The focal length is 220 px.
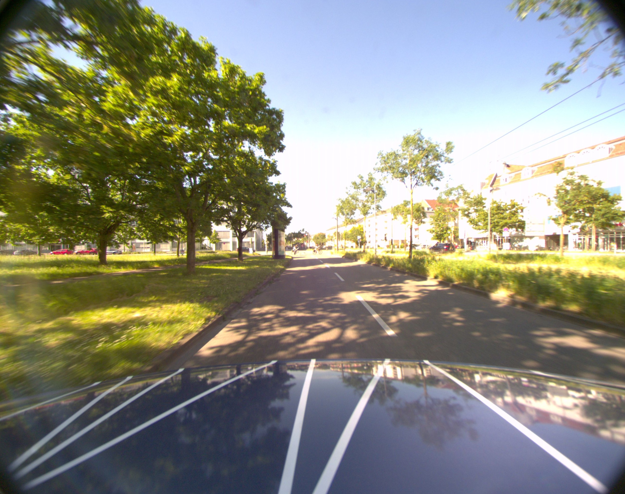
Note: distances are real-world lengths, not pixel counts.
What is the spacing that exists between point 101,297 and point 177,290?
6.59 ft

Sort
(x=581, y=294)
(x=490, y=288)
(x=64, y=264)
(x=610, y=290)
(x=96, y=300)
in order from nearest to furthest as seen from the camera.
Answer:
(x=610, y=290)
(x=581, y=294)
(x=96, y=300)
(x=490, y=288)
(x=64, y=264)

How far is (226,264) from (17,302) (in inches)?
553

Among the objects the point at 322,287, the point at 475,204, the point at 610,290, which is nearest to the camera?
the point at 610,290

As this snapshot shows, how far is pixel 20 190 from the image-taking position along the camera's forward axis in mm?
8642

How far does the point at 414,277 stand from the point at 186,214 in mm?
10711

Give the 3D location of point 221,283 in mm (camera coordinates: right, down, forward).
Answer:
(-3730, 1362, 8851)

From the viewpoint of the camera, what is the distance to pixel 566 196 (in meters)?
12.9

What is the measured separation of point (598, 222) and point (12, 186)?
45.9m

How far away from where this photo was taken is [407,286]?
8.50 meters

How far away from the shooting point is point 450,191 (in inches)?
890

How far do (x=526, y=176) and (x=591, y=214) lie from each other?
22542mm

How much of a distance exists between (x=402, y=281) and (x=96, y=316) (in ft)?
32.7

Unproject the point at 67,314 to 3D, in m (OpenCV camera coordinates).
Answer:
(-5.28, 1.39, 4.70)

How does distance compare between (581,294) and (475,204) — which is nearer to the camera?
(581,294)

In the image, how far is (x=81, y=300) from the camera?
199 inches

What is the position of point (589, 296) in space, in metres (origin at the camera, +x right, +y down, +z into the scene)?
(4.89, 0.84, 3.89)

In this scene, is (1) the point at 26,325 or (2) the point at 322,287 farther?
(2) the point at 322,287

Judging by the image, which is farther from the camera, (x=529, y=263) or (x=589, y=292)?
(x=529, y=263)

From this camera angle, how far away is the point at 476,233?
5186cm

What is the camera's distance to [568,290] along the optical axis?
5267mm

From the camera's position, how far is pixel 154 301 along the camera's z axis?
616cm

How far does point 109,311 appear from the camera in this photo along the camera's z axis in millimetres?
5197
